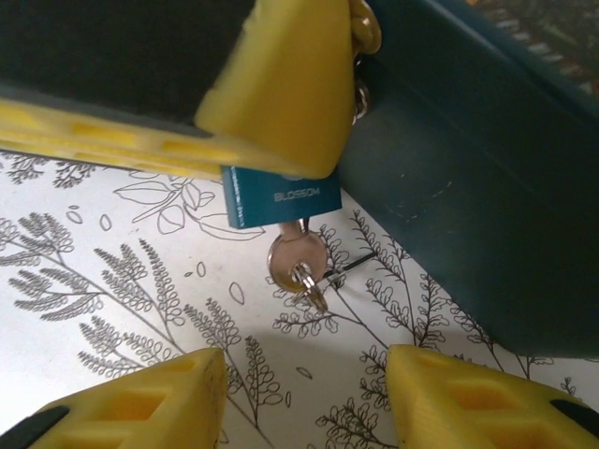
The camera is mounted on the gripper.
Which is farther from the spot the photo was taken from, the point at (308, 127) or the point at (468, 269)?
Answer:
the point at (468, 269)
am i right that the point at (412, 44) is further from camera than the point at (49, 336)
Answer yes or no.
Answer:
no
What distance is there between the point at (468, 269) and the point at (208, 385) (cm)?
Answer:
around 6.6 cm
